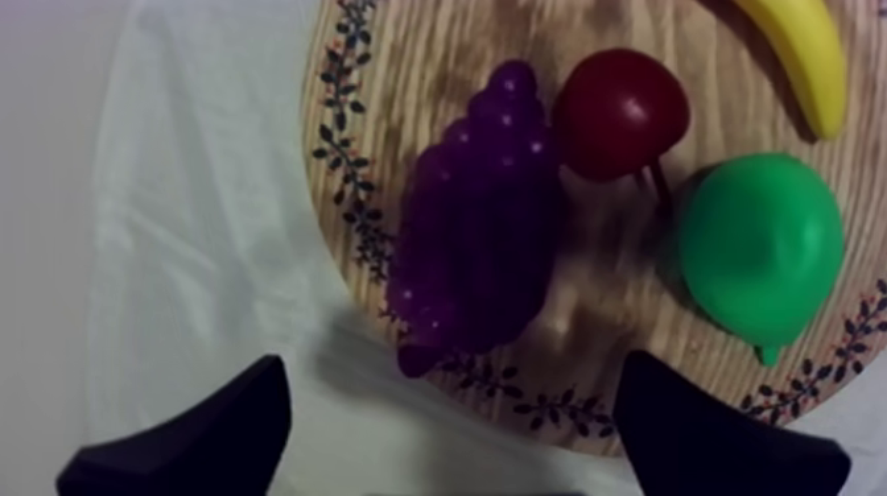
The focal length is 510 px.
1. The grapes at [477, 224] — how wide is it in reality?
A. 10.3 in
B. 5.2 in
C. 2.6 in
C. 2.6 in
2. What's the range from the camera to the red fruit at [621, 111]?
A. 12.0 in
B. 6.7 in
B. 6.7 in
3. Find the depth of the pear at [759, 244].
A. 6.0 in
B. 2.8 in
A. 6.0 in
